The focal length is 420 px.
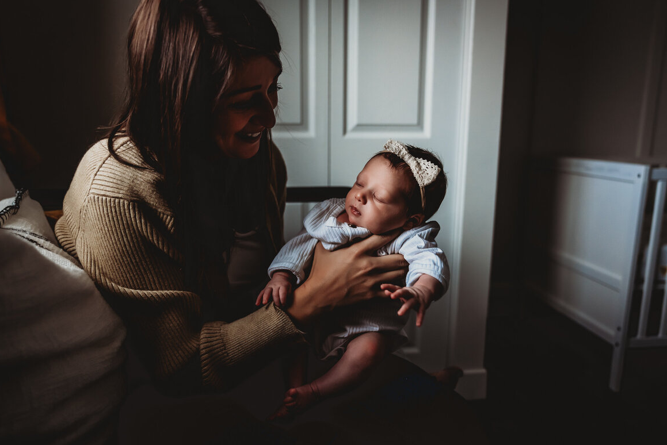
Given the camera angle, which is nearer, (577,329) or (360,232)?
(360,232)

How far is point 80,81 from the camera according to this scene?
95 centimetres

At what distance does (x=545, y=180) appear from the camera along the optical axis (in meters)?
1.77

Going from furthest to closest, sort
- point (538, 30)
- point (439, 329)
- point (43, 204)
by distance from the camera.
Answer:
point (538, 30)
point (439, 329)
point (43, 204)

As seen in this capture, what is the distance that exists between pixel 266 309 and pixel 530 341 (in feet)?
4.75

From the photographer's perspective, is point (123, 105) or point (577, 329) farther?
point (577, 329)

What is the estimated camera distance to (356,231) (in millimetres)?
532

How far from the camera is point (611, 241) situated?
1.43 metres

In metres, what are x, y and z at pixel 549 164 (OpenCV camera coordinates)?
(0.89, -0.24, 1.74)

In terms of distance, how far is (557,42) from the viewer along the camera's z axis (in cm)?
180

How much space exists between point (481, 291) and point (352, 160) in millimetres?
594

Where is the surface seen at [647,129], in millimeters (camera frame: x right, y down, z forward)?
(1435, -425, 1925)

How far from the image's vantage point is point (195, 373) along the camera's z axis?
513 millimetres

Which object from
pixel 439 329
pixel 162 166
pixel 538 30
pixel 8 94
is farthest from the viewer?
pixel 538 30

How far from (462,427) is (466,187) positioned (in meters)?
0.67

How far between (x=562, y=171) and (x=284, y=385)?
1.53 meters

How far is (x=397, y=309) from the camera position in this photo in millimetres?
590

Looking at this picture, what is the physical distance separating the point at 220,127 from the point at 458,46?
0.65 m

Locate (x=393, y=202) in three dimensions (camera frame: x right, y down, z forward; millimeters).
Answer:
(69, -23, 478)

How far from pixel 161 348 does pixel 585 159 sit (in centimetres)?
158

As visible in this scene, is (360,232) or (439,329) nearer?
(360,232)

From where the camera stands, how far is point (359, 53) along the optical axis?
2.16 ft

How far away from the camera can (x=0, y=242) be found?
13.2 inches
